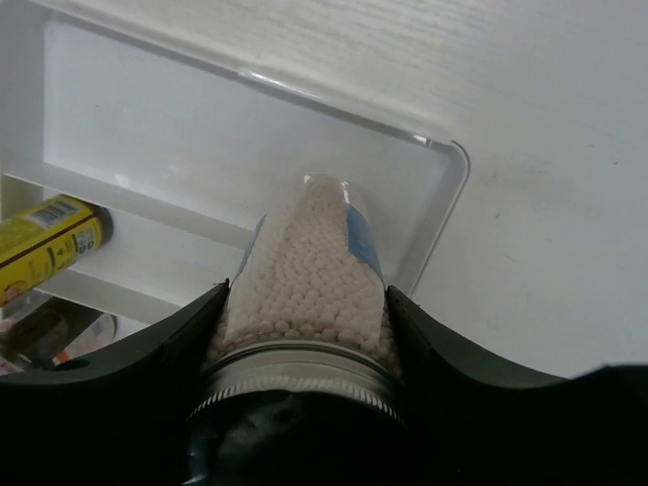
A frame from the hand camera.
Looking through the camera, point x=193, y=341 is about 10 cm away.
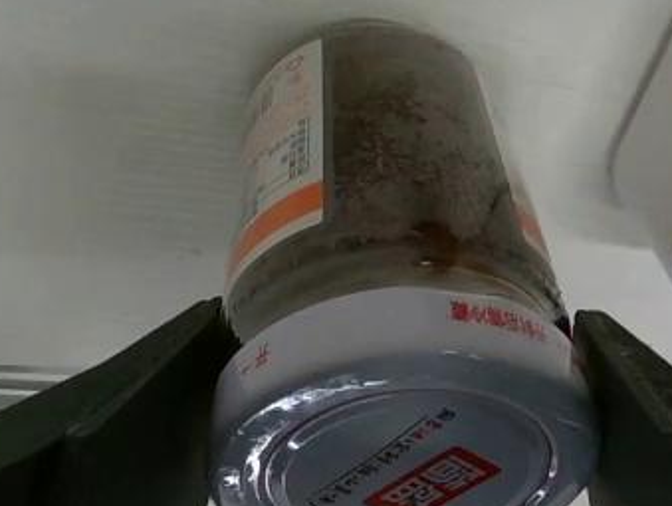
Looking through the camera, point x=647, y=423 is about 9 cm away.
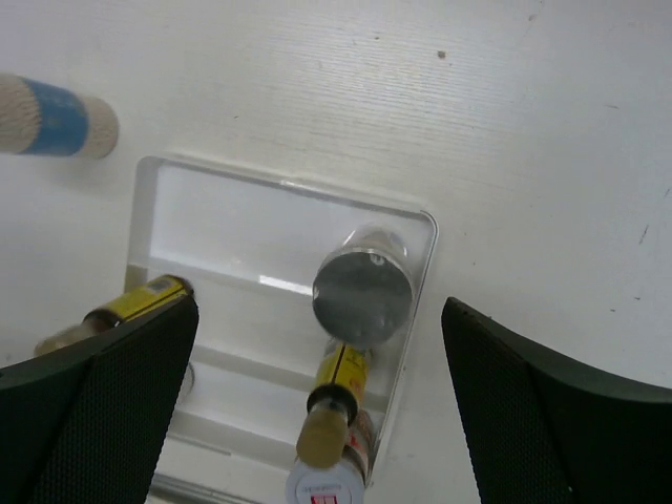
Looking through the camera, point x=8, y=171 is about 41 cm away.
